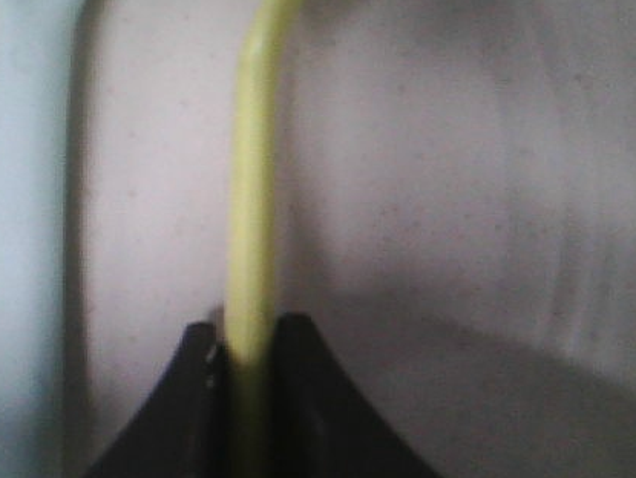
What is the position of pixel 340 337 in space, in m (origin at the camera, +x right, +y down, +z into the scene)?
(0.004, 0.016, 0.123)

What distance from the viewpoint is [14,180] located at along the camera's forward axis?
11.4cm

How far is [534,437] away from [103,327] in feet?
0.23

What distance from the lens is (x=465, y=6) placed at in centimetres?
12.1

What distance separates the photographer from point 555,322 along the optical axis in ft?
0.41

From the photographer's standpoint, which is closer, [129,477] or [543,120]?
[129,477]

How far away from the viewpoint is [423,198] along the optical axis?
123 millimetres

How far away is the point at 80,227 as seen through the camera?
0.386 ft

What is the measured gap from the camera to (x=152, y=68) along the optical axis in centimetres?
11.6

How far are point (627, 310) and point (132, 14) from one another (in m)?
0.09

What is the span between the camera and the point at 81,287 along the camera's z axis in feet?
0.39

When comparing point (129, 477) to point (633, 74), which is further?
point (633, 74)

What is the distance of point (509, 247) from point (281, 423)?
0.183 ft

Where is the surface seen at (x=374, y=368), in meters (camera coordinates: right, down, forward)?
(0.009, 0.020, 0.123)

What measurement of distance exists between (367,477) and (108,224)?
6.2 cm

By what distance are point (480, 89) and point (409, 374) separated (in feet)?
0.15

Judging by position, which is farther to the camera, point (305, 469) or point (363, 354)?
point (363, 354)

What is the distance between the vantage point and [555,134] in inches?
4.86

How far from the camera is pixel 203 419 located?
0.283 feet

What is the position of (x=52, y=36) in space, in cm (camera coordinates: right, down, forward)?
(-4.1, -3.1, 11.1)

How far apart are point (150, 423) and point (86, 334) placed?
0.04 metres
